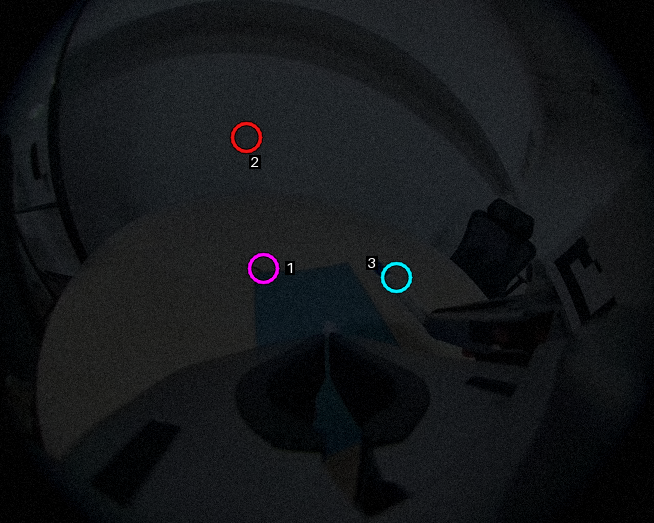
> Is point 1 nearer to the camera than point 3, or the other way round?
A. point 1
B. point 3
A
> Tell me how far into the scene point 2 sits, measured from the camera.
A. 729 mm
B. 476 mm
B
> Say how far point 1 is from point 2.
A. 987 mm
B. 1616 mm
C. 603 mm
C
